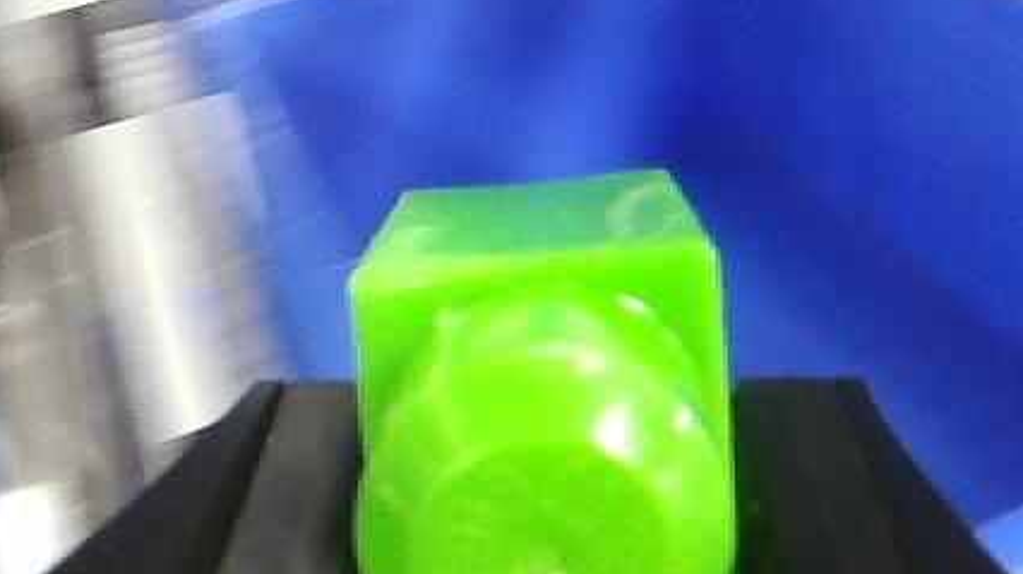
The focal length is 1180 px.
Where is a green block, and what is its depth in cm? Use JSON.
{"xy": [539, 291], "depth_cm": 10.0}
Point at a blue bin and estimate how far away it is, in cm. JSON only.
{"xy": [877, 147], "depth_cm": 59.0}
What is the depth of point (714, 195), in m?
0.668
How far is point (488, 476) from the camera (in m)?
0.088
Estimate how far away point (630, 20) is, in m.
0.643
